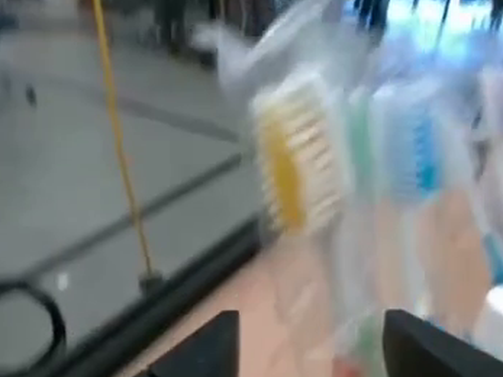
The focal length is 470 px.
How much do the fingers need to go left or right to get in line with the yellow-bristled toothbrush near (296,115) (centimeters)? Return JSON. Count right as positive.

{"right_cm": -0.3}

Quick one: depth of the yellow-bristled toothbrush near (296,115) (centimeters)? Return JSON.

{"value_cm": 10.4}

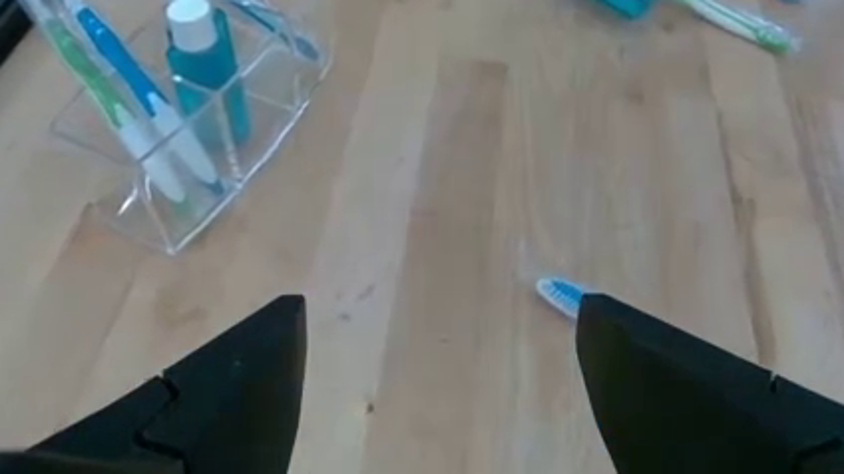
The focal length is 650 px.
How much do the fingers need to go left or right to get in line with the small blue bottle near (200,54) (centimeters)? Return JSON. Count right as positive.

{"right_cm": -10.7}

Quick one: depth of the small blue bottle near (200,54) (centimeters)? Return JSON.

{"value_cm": 34.5}

